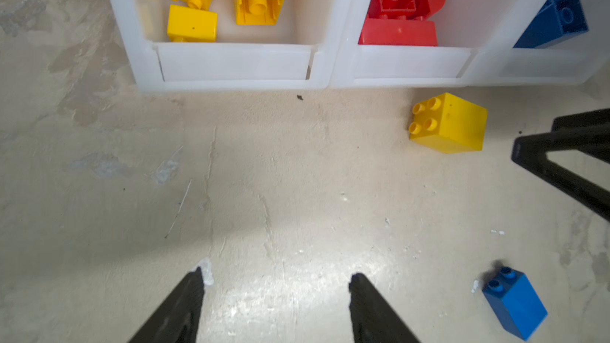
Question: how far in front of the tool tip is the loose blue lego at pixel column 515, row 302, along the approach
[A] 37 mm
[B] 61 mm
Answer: B

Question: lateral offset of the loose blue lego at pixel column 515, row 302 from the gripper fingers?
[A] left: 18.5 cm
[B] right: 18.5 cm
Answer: B

